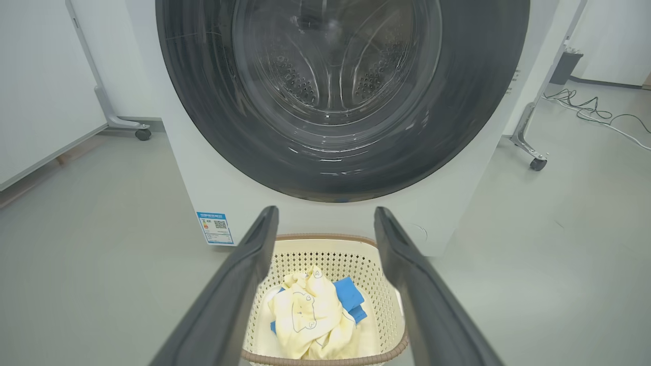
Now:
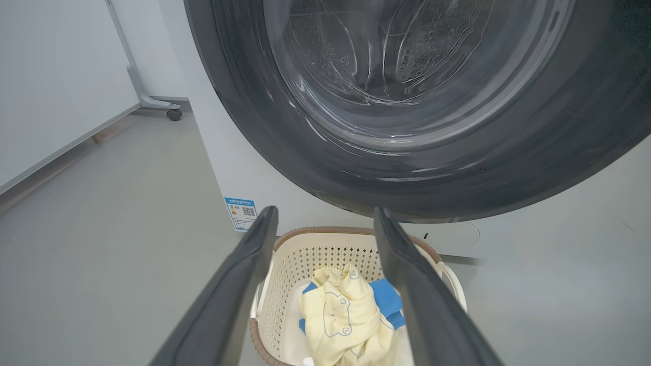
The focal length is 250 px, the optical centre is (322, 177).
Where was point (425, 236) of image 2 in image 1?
hidden
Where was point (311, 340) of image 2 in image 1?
[281, 337]
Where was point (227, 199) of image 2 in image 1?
[198, 213]
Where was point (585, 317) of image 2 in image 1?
[523, 303]
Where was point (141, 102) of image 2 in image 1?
[109, 123]
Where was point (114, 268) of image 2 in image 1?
[83, 287]
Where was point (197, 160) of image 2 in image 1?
[168, 178]
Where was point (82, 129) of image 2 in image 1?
[47, 150]
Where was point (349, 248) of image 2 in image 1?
[314, 252]
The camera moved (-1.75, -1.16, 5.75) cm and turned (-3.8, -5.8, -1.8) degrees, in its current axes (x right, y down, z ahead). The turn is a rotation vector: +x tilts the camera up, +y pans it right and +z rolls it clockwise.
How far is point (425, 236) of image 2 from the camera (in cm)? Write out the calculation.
In image 1: hidden, so can't triangulate
Estimated depth ≈ 50.9 cm
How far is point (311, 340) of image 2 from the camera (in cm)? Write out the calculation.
In image 1: (281, 337)
Lens distortion: small
Corrected for the turn = (281, 337) rotated by (3.8, 5.8, 1.8) degrees = (303, 312)
Parallax in y = 312 - 340 = -28 px
Pixels from centre = 312 - 177 = 135 px
Depth = (focal length · move down - pixels from centre · move ahead) / parallax = (250 · (-1.16) - 135 · 5.75) / (-28) = (-290 - 776.25) / (-28) = -1066.25 / (-28) = 38.1 cm
